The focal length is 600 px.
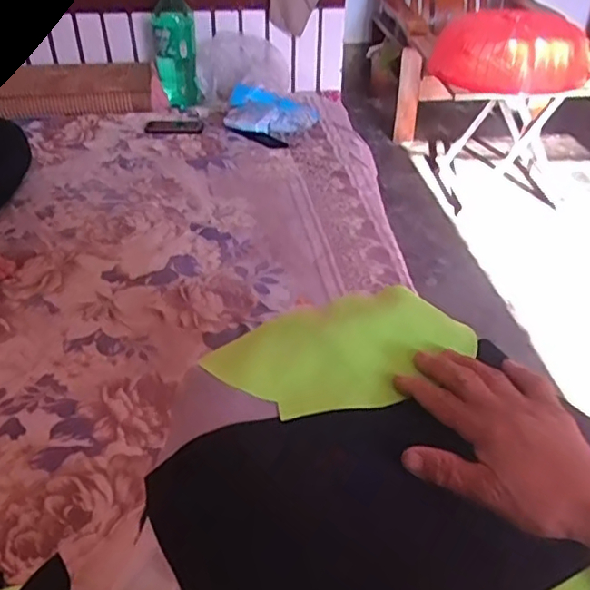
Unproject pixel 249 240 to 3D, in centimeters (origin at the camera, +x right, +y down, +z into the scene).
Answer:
(-8.0, -9.4, 105.2)

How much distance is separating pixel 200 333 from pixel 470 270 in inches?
47.12

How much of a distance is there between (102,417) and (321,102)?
1088 millimetres

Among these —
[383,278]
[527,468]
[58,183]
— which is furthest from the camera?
[58,183]

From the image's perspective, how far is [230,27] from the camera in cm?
152.4

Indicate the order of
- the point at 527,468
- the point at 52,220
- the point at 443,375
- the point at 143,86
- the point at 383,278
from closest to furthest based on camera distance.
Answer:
1. the point at 527,468
2. the point at 443,375
3. the point at 383,278
4. the point at 52,220
5. the point at 143,86

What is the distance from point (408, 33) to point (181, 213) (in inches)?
73.31

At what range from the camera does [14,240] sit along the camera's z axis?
1039 mm

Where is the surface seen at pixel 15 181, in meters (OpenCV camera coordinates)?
(-0.553, -0.224, 1.194)

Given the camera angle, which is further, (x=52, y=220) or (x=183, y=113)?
(x=183, y=113)

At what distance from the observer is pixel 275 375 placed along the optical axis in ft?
1.430

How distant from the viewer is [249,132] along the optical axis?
1377 millimetres

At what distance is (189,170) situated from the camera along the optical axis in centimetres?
127.3

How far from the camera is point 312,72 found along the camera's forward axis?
1.579 meters

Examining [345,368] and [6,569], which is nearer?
[345,368]

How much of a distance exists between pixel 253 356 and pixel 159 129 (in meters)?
1.111

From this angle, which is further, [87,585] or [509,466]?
[87,585]

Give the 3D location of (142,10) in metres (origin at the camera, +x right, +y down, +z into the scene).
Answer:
(-0.366, -0.686, 1.452)

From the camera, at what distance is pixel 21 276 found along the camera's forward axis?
0.953 metres

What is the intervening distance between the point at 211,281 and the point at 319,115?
70.8cm

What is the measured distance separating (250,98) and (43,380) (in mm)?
930

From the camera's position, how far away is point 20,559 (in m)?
0.597

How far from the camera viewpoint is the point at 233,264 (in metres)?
1.002
